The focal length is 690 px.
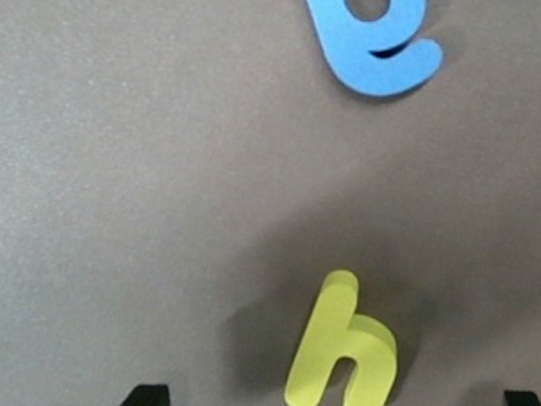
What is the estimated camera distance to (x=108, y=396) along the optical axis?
7.12 inches

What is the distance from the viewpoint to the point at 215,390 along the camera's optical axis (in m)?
0.18

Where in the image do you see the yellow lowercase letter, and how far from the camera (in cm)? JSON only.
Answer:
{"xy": [343, 349], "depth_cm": 15.9}

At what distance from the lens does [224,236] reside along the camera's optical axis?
0.16 metres

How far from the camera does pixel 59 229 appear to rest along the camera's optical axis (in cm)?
17.1

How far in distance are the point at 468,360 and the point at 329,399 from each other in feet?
0.12

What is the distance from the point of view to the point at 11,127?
166 millimetres

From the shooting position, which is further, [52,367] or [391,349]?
[52,367]

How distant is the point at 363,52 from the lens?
0.460ft

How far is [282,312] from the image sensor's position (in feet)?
0.55

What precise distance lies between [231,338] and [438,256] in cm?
5.4

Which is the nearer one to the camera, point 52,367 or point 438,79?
point 438,79

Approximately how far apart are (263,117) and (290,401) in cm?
6.6

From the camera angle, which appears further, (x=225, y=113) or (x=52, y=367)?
(x=52, y=367)

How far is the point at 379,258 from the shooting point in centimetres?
15.9

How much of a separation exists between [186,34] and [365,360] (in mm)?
83

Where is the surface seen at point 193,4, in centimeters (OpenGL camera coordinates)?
(-1.6, 4.3, -15.1)

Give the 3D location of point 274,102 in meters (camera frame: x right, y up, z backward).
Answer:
(0.001, 0.022, -0.154)
